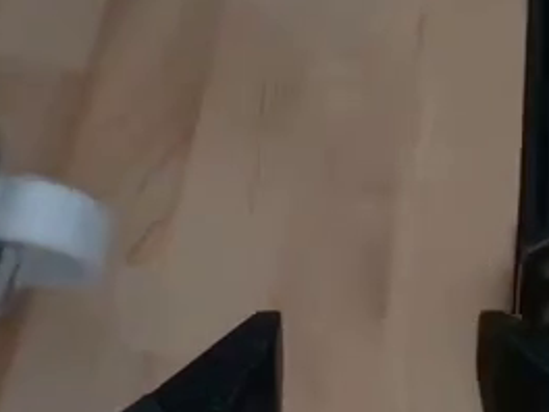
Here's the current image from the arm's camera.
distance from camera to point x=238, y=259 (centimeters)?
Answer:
28.0 cm
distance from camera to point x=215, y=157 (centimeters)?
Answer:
29.3 cm
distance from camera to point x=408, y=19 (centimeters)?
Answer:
33.5 cm
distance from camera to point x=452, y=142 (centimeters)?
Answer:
31.5 cm
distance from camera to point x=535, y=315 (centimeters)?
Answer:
26.1 cm
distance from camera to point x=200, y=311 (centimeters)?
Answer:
27.0 cm
